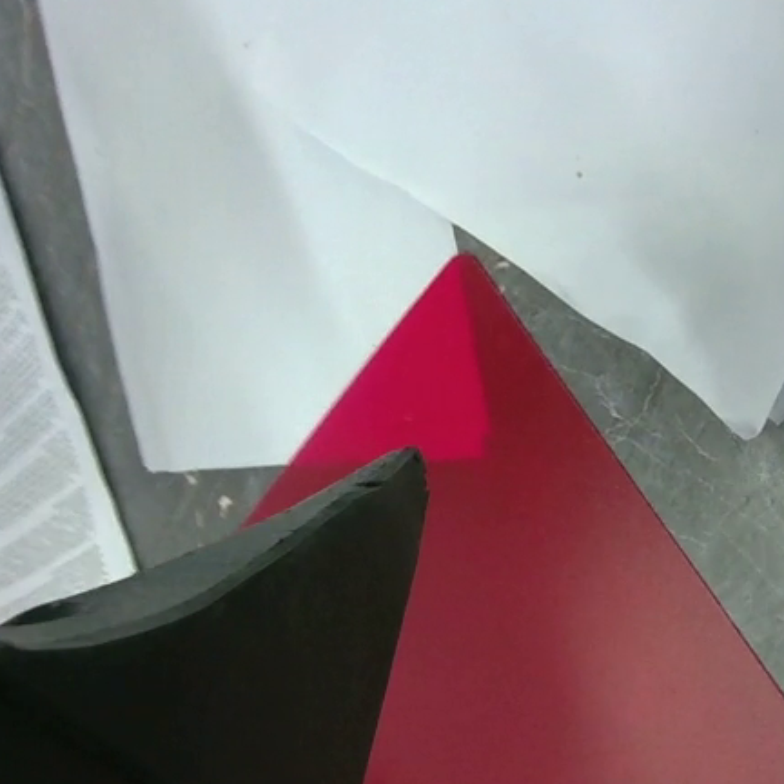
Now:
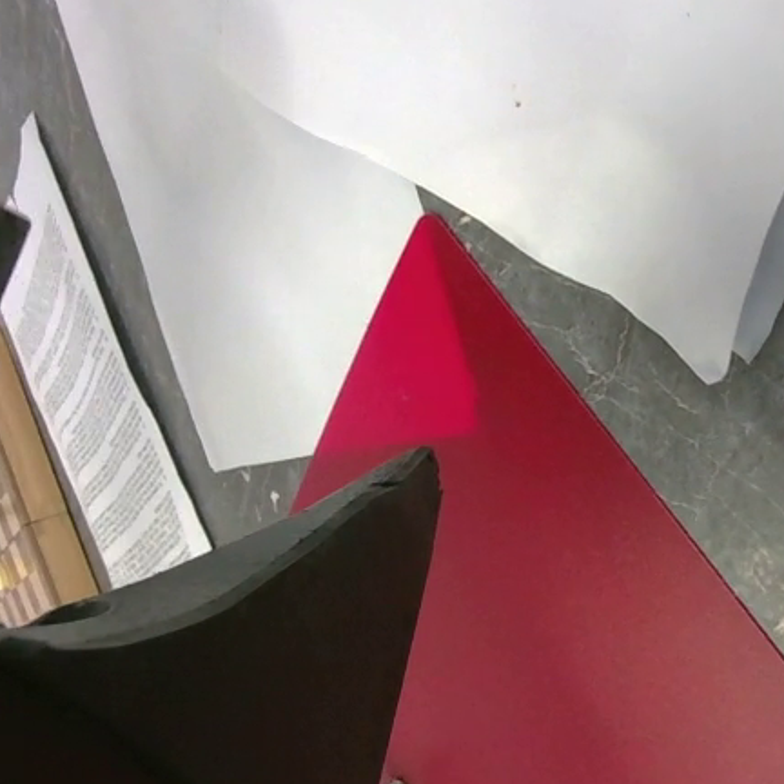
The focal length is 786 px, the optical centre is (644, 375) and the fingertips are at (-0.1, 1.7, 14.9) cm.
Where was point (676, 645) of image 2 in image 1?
[665, 662]
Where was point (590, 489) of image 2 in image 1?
[598, 518]
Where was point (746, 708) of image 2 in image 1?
[729, 720]
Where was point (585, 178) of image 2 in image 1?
[638, 248]
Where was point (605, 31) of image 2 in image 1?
[677, 130]
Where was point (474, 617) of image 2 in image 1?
[452, 630]
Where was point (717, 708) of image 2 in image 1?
[700, 720]
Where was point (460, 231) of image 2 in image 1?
[495, 274]
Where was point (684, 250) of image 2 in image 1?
[726, 322]
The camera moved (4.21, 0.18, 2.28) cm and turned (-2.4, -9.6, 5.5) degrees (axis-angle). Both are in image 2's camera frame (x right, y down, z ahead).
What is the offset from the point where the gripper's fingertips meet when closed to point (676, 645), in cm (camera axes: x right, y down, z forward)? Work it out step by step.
Same point in image 1: (665, 662)
Lens distortion: small
Without the rotation = (665, 662) rotated by (2.4, 9.6, -5.5) degrees = (824, 621)
Disparity in x = 824 - 676 = 148 px
Pixels from centre = 824 - 644 = 180 px
Depth = (focal length * move right - pixels from centre * move ahead) / disparity = (786 * 4.21 - 180 * 2.28) / 148 = (3309.06 - 410.4) / 148 = 2898.66 / 148 = 19.6 cm
Right of the camera = (x - centre x) * depth / focal length = (676 - 644) * 19.6 / 786 = 0.8 cm
Down from the camera = (y - centre y) * depth / focal length = (645 - 375) * 19.6 / 786 = 6.7 cm
From the fingertips = (right, down, depth) - fingertips = (0.8, 6.7, 19.6) - (-0.1, 1.7, 14.9) = (0.9, 5.0, 4.7) cm
Would closing now pinch that exact spot? no
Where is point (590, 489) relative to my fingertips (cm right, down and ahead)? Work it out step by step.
Same point in image 1: (598, 518)
Lens distortion: small
Without the rotation = (598, 518) rotated by (2.4, 9.6, -5.5) degrees = (742, 482)
Disparity in x = 742 - 590 = 152 px
Pixels from centre = 742 - 644 = 98 px
Depth = (focal length * move right - pixels from centre * move ahead) / disparity = (786 * 4.21 - 98 * 2.28) / 152 = (3309.06 - 223.44) / 152 = 3085.62 / 152 = 20.3 cm
Right of the camera = (x - centre x) * depth / focal length = (590 - 644) * 20.3 / 786 = -1.4 cm
Down from the camera = (y - centre y) * depth / focal length = (489 - 375) * 20.3 / 786 = 2.9 cm
From the fingertips = (right, down, depth) - fingertips = (-1.4, 2.9, 20.3) - (-0.1, 1.7, 14.9) = (-1.3, 1.2, 5.4) cm
Would closing now pinch that exact spot? no
